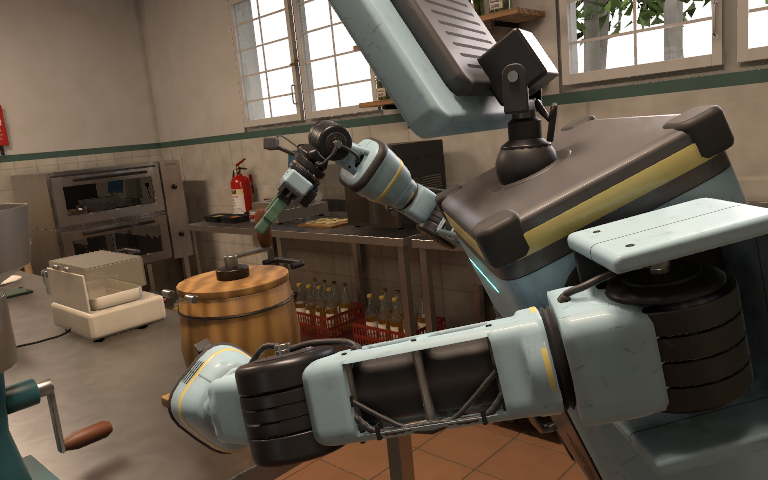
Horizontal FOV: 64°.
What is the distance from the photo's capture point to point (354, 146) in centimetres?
116.7

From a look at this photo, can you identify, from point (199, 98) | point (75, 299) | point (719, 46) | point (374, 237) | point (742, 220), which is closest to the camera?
point (742, 220)

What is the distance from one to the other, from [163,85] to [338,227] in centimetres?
279.5

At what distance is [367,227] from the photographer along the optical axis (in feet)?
10.32

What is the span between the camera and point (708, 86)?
2.37 metres

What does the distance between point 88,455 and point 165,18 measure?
4658mm

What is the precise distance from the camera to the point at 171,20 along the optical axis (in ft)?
16.00

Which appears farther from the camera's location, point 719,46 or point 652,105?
point 652,105

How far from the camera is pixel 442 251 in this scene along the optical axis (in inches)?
135.05

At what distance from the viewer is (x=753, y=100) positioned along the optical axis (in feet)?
7.46

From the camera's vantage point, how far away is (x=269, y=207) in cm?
119.8

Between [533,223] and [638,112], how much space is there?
228.2 centimetres

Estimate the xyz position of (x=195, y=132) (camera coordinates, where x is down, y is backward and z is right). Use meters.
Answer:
(-0.872, -4.952, -1.529)

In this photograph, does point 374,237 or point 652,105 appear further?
point 374,237

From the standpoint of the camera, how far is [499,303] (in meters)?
0.73

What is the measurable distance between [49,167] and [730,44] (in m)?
4.60

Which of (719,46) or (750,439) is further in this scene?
(719,46)

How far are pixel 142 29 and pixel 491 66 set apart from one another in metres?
5.28

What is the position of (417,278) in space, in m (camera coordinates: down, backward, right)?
(0.227, -3.599, 0.198)

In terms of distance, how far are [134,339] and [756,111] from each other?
7.466ft

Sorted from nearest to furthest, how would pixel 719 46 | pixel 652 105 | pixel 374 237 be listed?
pixel 719 46
pixel 652 105
pixel 374 237

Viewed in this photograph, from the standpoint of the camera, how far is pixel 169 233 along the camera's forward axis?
466.6cm

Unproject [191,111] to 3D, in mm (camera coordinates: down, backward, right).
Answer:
(-1038, -4933, -1556)
